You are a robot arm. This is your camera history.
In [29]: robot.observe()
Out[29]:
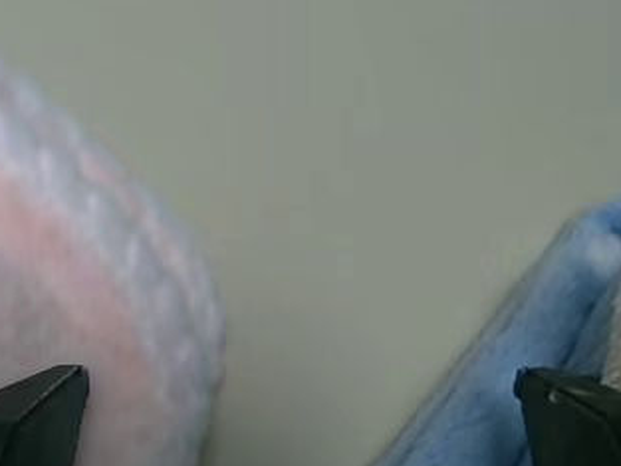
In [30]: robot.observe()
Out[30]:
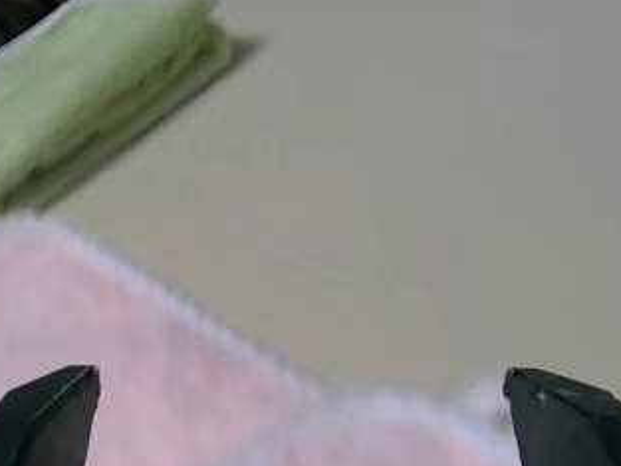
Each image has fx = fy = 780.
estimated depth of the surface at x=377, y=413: 21.6cm
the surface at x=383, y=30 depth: 42.1cm
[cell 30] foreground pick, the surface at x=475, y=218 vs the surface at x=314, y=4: The surface at x=475, y=218
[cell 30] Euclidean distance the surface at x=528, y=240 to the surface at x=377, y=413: 8.9cm
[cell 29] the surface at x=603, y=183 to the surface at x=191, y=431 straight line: 14.2cm
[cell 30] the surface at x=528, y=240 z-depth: 27.0cm
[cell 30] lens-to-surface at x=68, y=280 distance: 32.8cm
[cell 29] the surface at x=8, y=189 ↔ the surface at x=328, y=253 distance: 6.6cm
